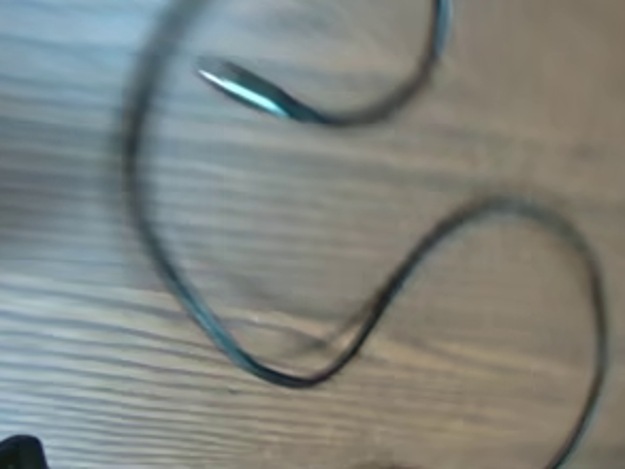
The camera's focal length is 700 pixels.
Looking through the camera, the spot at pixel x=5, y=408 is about 9.9 in away.
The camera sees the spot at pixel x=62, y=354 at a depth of 10.1 in.
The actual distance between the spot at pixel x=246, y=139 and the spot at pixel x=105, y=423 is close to 4.7 in.
